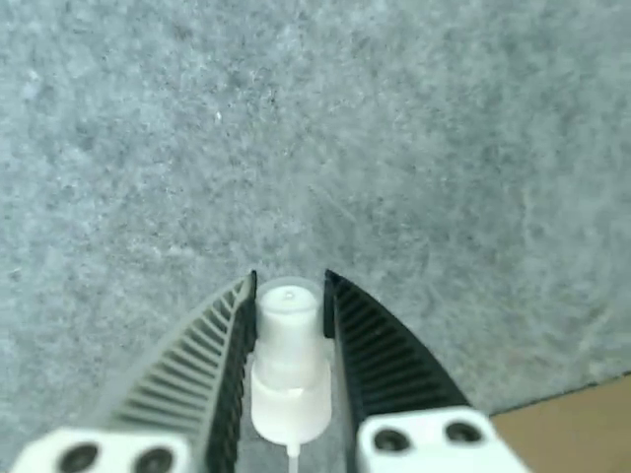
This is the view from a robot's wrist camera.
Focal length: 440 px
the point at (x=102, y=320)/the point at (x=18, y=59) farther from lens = The point at (x=102, y=320)
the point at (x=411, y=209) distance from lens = 15.9 cm
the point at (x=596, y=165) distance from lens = 15.3 cm
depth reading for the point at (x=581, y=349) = 18.5 cm
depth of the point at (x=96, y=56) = 13.5 cm
